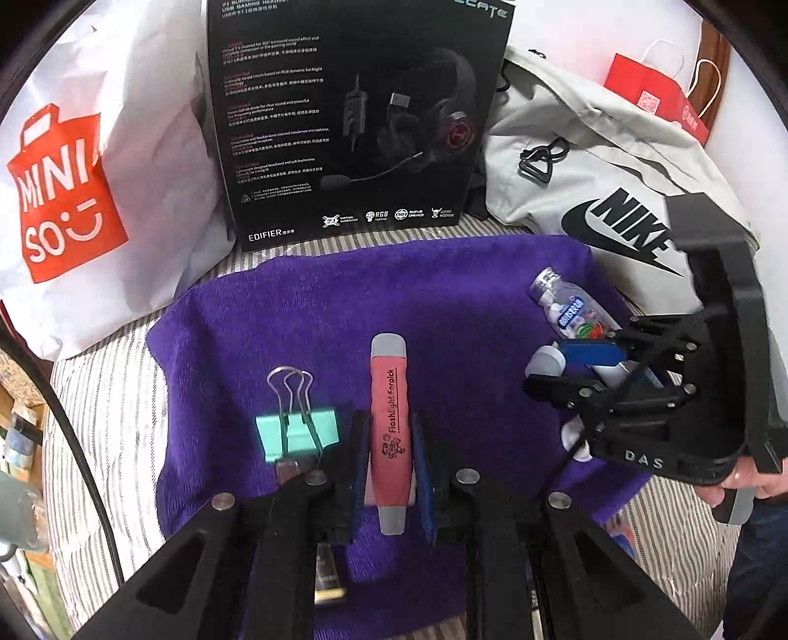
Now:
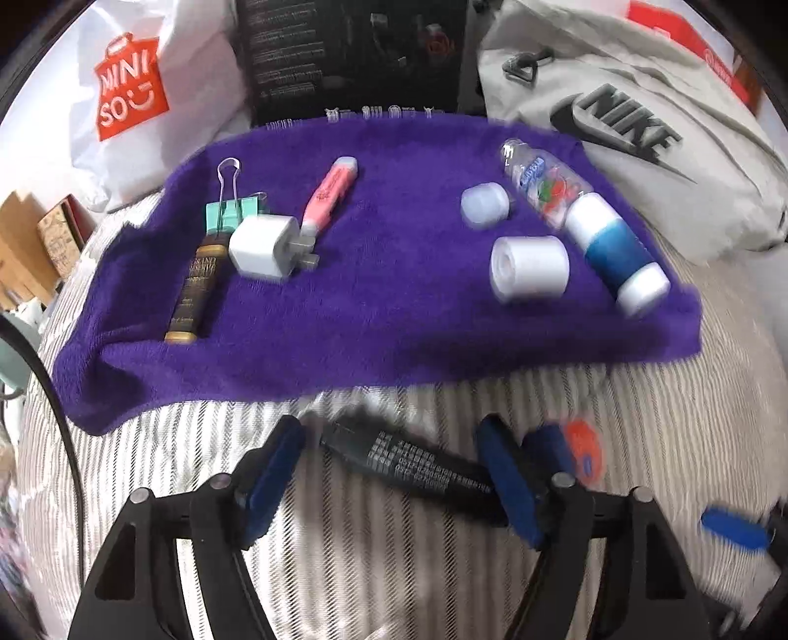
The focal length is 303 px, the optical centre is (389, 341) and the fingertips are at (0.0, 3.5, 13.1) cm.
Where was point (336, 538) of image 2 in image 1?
out of view
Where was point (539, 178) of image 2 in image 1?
[578, 322]
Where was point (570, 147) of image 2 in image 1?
[583, 258]
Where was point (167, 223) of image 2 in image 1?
[209, 455]
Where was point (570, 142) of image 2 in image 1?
[583, 252]
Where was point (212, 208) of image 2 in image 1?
[266, 425]
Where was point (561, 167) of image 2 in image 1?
[595, 309]
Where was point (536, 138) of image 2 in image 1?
[561, 259]
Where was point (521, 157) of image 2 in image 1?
[557, 293]
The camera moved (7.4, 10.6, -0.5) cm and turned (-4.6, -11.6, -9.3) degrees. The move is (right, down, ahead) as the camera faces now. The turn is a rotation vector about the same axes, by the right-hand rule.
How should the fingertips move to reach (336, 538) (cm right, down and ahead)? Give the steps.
Same point in image 1: out of view, so can't triangulate
Depth ≈ 9.9 cm
Right of the camera ≈ -2.1 cm
Down from the camera ≈ 7.7 cm
From the fingertips = (right, down, depth) - fingertips = (-2.1, 7.7, 9.9) - (0.0, 3.5, 13.1) = (-2.1, 4.2, -3.2) cm
If I closed now, would that point be between the fingertips? no
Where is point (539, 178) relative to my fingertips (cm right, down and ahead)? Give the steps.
Same point in image 1: (578, 322)
Lens distortion: too large to triangulate
Depth ≈ 16.3 cm
Right of the camera ≈ 10.1 cm
Down from the camera ≈ -11.0 cm
From the fingertips = (right, down, depth) - fingertips = (10.1, -11.0, 16.3) - (0.0, 3.5, 13.1) = (10.1, -14.5, 3.2) cm
If I closed now, would that point be between the fingertips? no
